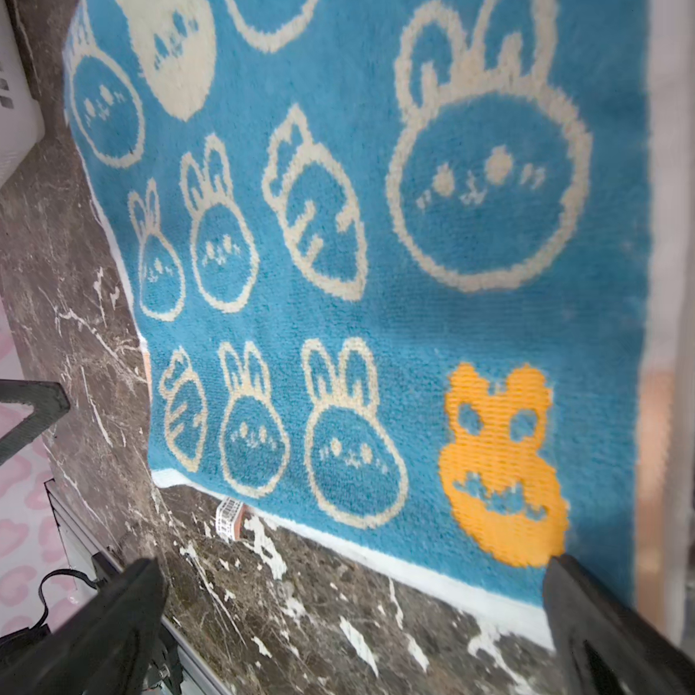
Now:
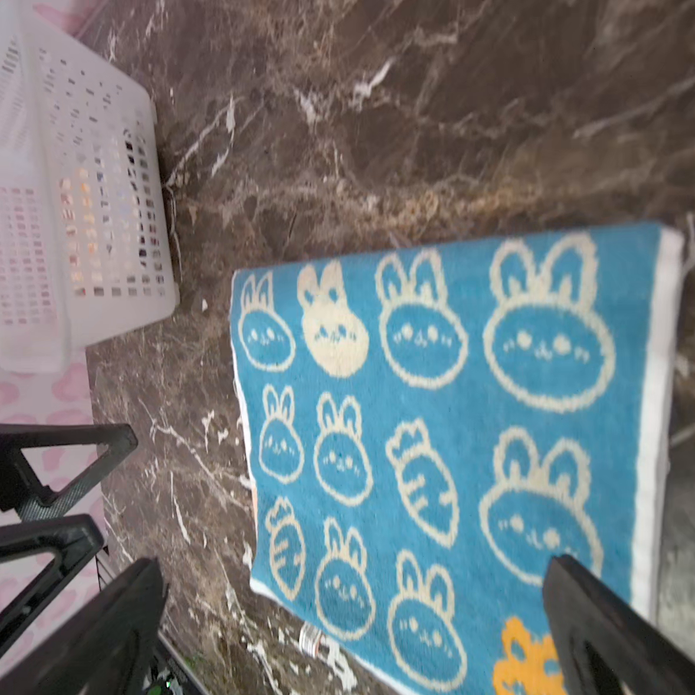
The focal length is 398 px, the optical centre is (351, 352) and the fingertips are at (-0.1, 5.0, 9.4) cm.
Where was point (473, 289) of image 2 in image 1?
out of view
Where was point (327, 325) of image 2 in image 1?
[160, 29]
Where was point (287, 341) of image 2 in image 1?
[128, 97]
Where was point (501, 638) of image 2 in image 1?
[446, 408]
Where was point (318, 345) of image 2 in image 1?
[162, 76]
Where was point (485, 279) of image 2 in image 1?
out of view
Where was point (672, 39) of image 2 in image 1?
out of view
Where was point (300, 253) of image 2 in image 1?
out of view
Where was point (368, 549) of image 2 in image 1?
[268, 362]
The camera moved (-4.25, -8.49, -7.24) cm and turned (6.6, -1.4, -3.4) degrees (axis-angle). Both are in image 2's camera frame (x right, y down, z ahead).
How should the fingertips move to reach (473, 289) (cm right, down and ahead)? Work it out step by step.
In image 1: out of view, so can't triangulate
Depth by eye ≈ 17.1 cm
Right of the camera ≈ 5.3 cm
Down from the camera ≈ -2.5 cm
From the fingertips = (right, down, depth) − fingertips = (5.3, -2.5, 17.1) − (-0.1, 5.0, 9.4) = (5.4, -7.5, 7.7) cm
Between the fingers? no
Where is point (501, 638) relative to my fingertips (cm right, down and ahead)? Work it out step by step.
In image 1: (446, 408)
Lens distortion: small, but non-square pixels can throw off triangulation
Depth by eye ≈ 19.2 cm
Right of the camera ≈ 7.3 cm
Down from the camera ≈ 13.0 cm
From the fingertips = (right, down, depth) − fingertips = (7.3, 13.0, 19.2) − (-0.1, 5.0, 9.4) = (7.4, 8.0, 9.8) cm
Between the fingers? no
